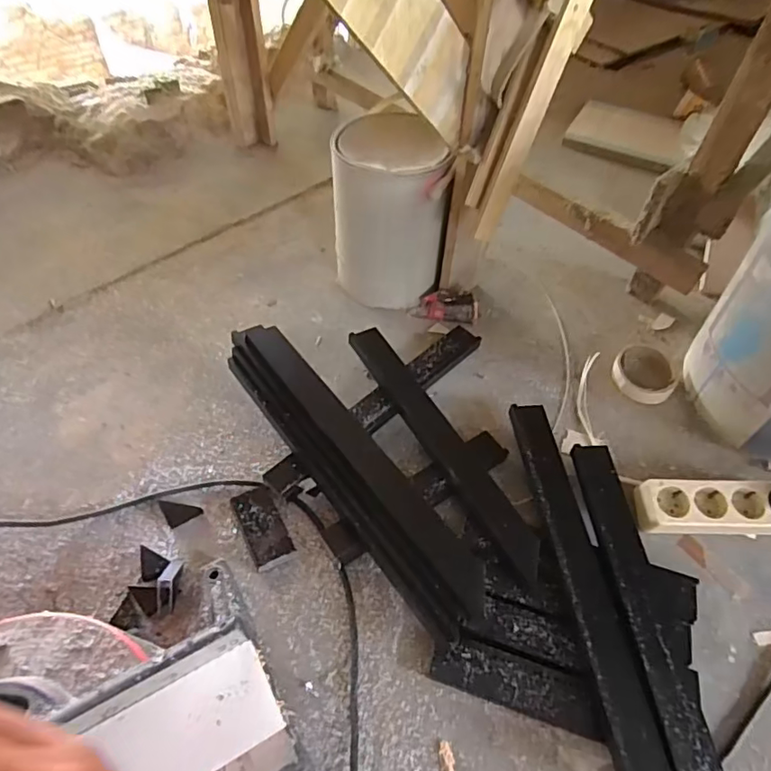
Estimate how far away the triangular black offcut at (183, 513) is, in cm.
66.3
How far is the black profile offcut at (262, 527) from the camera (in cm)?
64.7
